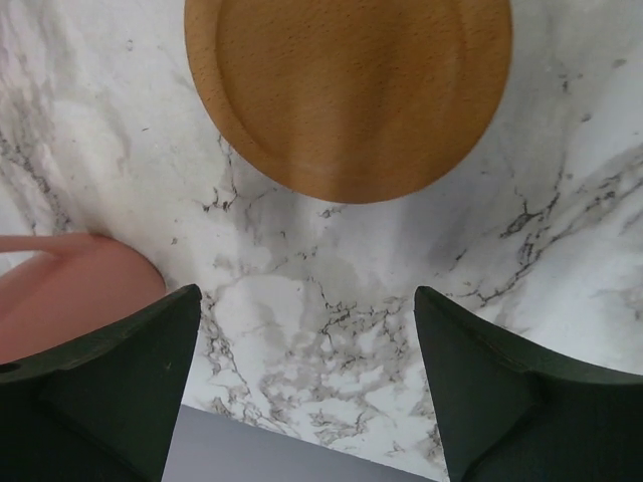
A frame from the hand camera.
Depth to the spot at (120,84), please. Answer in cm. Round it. 14cm.
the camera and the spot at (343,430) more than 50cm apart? No.
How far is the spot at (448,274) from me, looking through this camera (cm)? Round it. 16cm.
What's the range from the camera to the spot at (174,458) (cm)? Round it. 36cm.
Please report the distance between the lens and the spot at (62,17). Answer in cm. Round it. 12cm.
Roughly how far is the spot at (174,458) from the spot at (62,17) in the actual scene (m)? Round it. 0.37m.
